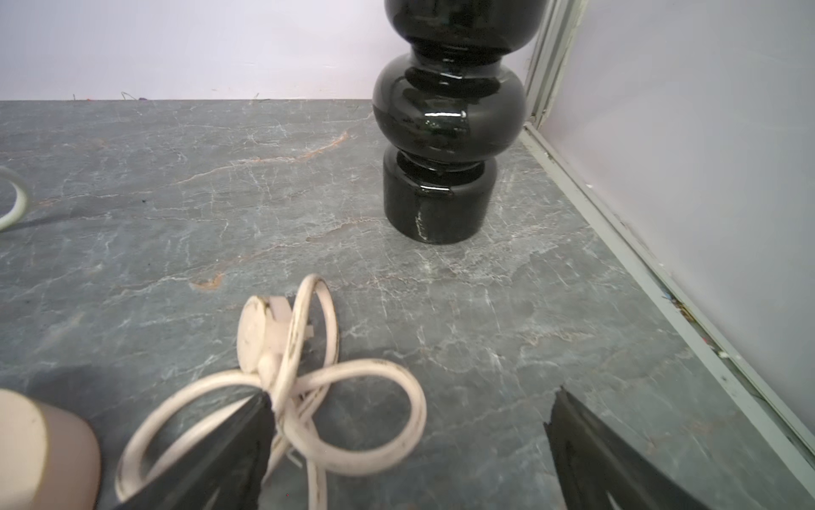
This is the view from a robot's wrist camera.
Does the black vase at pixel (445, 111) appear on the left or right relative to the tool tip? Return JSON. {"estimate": "right"}
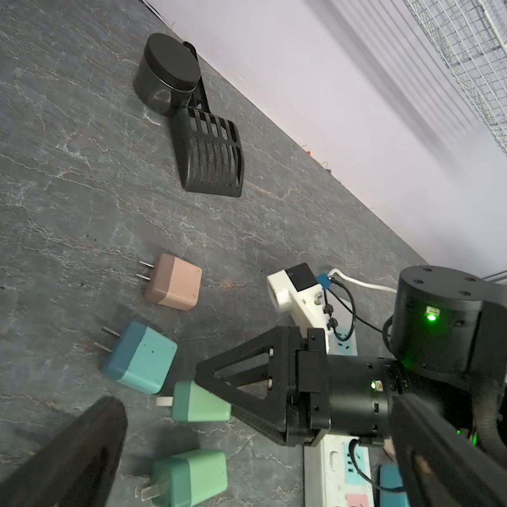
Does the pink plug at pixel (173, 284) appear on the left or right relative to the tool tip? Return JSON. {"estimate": "left"}
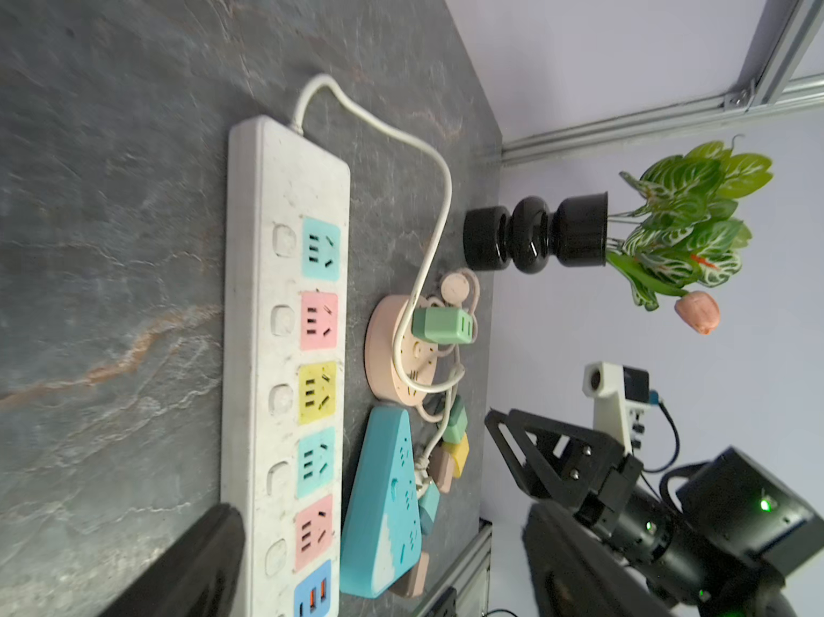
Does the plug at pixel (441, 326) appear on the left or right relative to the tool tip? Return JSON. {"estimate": "right"}
